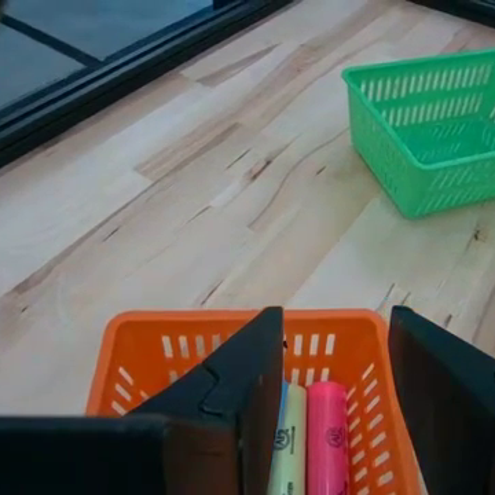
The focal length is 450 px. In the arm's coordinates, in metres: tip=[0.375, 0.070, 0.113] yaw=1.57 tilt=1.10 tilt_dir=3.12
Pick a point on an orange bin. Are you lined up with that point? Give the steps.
Orange bin: at (160, 343)
Going straight down, the gripper lands at: (316, 463)
Gap right in the image: about -0.066 m
Gap up in the image: about 0.039 m
Image right, in the arm's axes = (cos(yaw), sin(yaw)) = (cos(1.57), sin(1.57)) = (0.001, 1.000)
Image up, in the arm's axes = (-sin(yaw), cos(yaw)) = (-1.000, 0.001)
Move = gap right * image right + gap up * image up = -0.066 * (0.001, 1.000) + 0.039 * (-1.000, 0.001) = (-0.039, -0.066) m
Target = tip + move = (0.375, 0.070) + (-0.039, -0.066) = (0.336, 0.004) m
Length of the move = sqrt((-0.039)^2 + (-0.066)^2) = 0.077 m
Lined up (within 0.02 m)? 0.077 >= 0.02, so no
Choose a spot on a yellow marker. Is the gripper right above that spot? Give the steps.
Yellow marker: at (288, 461)
Going straight down, the gripper lands at: (316, 463)
Gap right in the image: about -0.011 m
Gap up in the image: about 0.000 m
Image right, in the arm's axes = (cos(yaw), sin(yaw)) = (cos(1.57), sin(1.57)) = (0.001, 1.000)
Image up, in the arm's axes = (-sin(yaw), cos(yaw)) = (-1.000, 0.001)
Move = gap right * image right + gap up * image up = -0.011 * (0.001, 1.000) + 0.000 * (-1.000, 0.001) = (0.000, -0.011) m
Target = tip + move = (0.375, 0.070) + (0.000, -0.011) = (0.375, 0.059) m
Length of the move = sqrt(0.000^2 + (-0.011)^2) = 0.011 m
Lined up (within 0.02 m)? 0.011 < 0.02, so yes
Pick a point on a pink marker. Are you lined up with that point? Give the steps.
Pink marker: at (327, 403)
Going straight down, the gripper lands at: (316, 463)
Gap right in the image: about 0.006 m
Gap up in the image: about 0.024 m
Image right, in the arm's axes = (cos(yaw), sin(yaw)) = (cos(1.57), sin(1.57)) = (0.001, 1.000)
Image up, in the arm's axes = (-sin(yaw), cos(yaw)) = (-1.000, 0.001)
Move = gap right * image right + gap up * image up = 0.006 * (0.001, 1.000) + 0.024 * (-1.000, 0.001) = (-0.024, 0.006) m
Target = tip + move = (0.375, 0.070) + (-0.024, 0.006) = (0.351, 0.076) m
Length of the move = sqrt((-0.024)^2 + 0.006^2) = 0.025 m
Lined up (within 0.02 m)? 0.025 >= 0.02, so no
